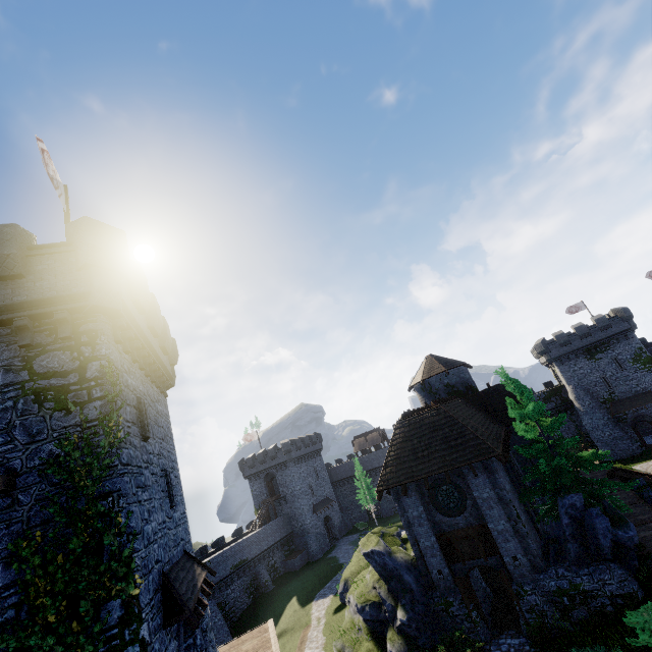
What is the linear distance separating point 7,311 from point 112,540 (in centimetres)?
729

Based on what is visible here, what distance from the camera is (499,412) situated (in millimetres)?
27391

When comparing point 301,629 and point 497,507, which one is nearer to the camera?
point 497,507

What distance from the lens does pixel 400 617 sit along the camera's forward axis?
16.0 meters

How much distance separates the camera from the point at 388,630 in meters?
16.6

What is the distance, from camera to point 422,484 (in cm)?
1828

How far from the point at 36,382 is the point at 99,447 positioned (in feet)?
8.94

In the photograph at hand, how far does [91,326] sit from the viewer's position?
1044cm

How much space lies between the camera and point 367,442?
62.2 meters

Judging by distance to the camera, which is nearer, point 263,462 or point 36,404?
point 36,404

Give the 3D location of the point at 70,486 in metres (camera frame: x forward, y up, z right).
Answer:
(8.59, -4.23, -6.72)

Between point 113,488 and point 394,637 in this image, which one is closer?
point 113,488

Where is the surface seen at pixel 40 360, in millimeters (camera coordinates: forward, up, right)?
(9695, -1015, -8499)

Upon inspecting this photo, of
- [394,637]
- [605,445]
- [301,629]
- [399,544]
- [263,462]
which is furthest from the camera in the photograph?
[263,462]

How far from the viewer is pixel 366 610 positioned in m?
17.8

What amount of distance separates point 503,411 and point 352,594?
17706 mm

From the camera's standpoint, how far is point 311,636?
27.2 meters

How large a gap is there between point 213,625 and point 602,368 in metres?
56.8

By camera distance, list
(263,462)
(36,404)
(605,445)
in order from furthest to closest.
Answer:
(263,462) → (605,445) → (36,404)

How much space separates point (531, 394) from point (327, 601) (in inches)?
1150

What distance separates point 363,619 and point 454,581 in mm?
6007

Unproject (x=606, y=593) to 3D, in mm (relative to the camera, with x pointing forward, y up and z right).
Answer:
(13570, -11132, 11683)

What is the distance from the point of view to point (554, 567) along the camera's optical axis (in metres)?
15.0
